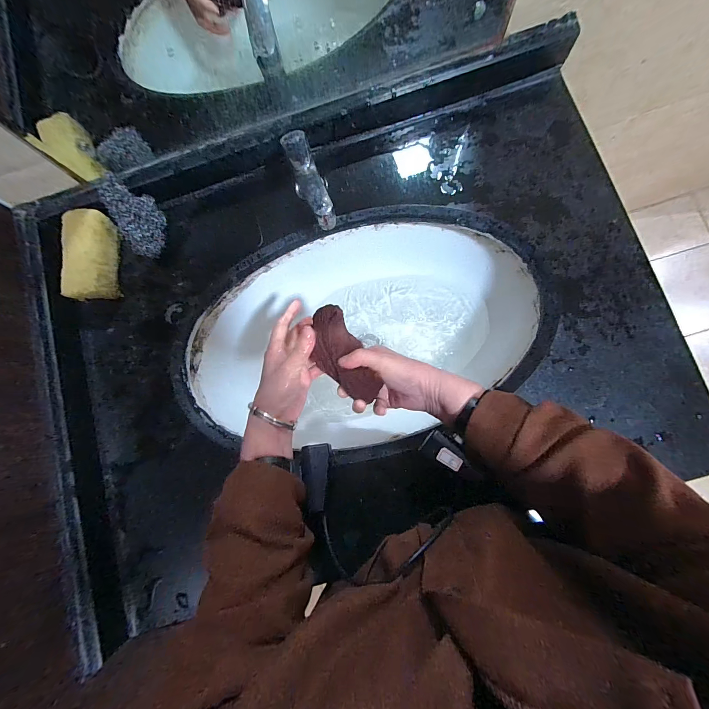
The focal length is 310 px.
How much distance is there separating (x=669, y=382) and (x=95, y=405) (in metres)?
0.75

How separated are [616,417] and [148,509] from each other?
24.91 inches

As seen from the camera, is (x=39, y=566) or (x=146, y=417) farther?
(x=146, y=417)

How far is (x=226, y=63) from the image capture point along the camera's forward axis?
649mm

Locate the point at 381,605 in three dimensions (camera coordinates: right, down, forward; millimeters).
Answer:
(22, 205, 257)

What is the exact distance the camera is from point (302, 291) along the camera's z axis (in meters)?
0.56

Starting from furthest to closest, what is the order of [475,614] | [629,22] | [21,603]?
[629,22] > [21,603] > [475,614]

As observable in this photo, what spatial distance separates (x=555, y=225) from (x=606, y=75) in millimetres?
302

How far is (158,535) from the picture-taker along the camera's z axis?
451mm

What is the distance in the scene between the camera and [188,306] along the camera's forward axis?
0.46m

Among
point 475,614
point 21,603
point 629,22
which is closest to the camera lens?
point 475,614

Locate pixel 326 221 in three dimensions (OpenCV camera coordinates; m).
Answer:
(-0.033, -0.158, 0.372)

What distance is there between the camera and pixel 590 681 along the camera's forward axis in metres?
0.12

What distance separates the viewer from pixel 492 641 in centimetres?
14.5

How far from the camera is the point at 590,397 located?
1.275 ft

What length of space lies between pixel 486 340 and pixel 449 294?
102 mm

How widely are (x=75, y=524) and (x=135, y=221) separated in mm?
397

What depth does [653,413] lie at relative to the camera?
37.7cm

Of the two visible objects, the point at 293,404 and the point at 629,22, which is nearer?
the point at 293,404

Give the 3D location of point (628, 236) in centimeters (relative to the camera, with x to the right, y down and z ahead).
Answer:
(34.9, -15.0, 40.1)

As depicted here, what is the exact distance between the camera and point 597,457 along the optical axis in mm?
256

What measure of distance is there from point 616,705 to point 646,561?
13.1 centimetres

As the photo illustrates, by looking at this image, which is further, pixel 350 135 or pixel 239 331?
pixel 239 331
